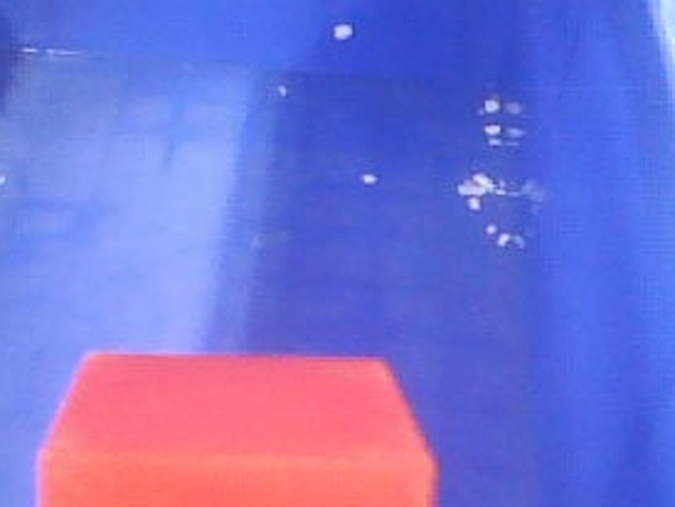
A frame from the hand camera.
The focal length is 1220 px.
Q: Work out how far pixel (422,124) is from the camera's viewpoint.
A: 57.4 centimeters.
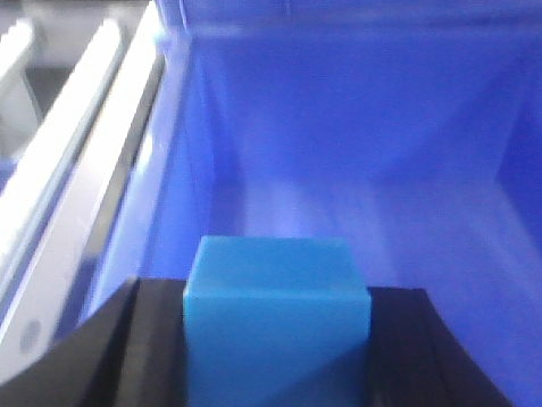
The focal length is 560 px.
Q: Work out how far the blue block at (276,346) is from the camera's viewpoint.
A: 10.2 centimeters.
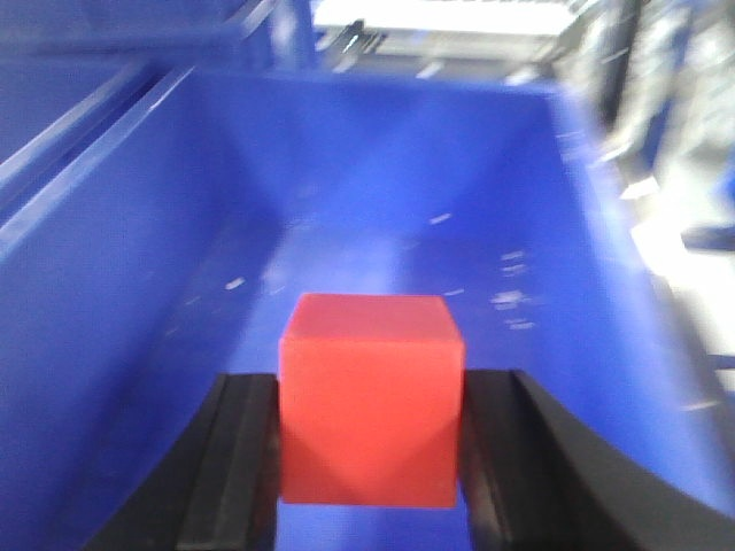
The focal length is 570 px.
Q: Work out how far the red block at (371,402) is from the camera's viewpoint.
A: 10.7 centimeters.
